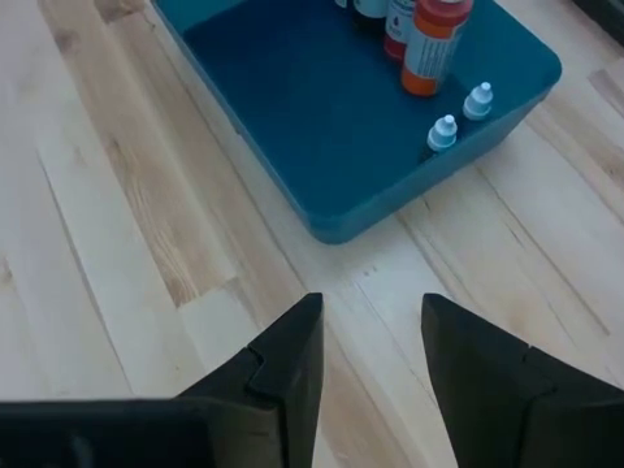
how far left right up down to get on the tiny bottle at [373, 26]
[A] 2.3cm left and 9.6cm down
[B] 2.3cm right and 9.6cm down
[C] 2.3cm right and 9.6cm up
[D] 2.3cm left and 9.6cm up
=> C
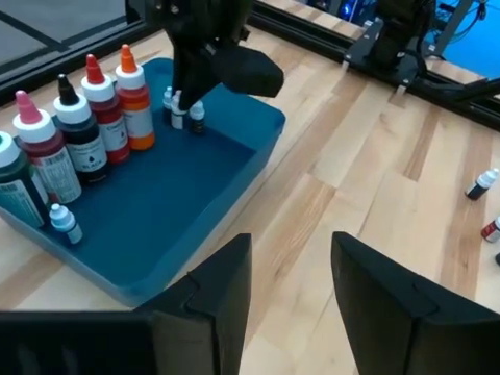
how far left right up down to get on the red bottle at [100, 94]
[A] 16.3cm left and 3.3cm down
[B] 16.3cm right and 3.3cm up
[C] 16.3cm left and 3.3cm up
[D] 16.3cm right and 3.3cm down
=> C
